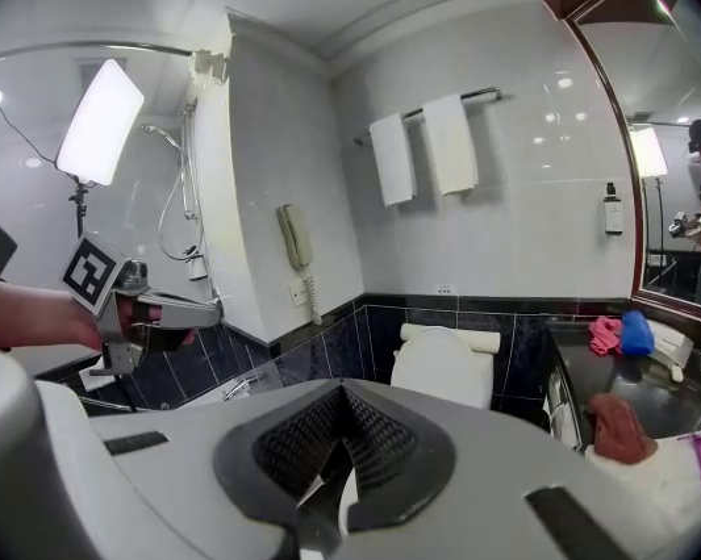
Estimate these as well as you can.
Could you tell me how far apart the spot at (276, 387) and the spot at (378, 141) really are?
My estimate is 103.4 cm.

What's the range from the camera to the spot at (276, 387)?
It's roughly 66.0 cm from the lens.

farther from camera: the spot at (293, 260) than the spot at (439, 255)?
no

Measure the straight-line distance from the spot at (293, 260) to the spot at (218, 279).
I get 39.1 cm.

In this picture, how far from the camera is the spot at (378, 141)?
It's about 69.9 cm away.

